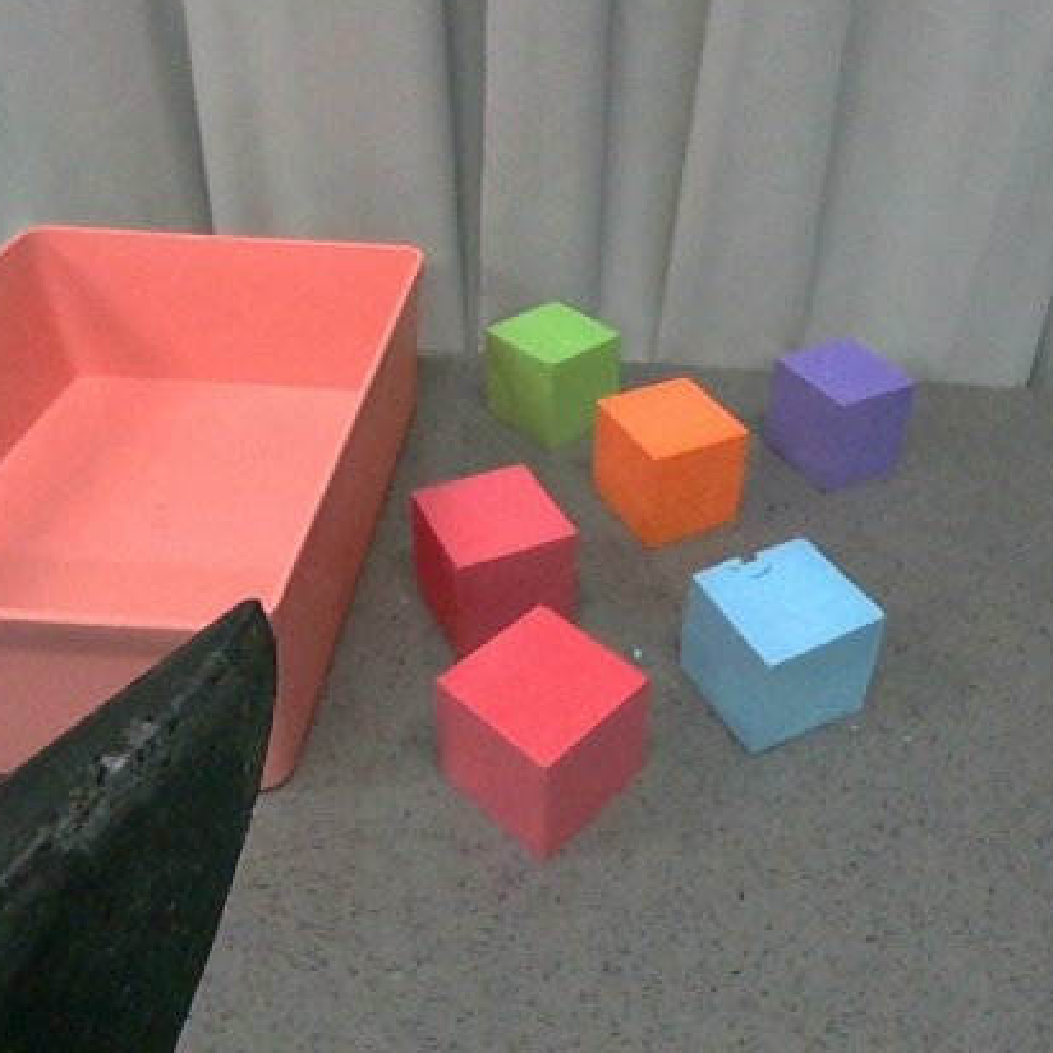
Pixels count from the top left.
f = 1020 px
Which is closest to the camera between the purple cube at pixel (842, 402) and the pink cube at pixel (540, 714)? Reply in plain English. The pink cube is in front.
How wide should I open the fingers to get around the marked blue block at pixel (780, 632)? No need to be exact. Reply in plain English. About 0.09 m, judging by the image.
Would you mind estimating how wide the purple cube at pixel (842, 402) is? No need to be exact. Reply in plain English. It's about 0.08 m across.
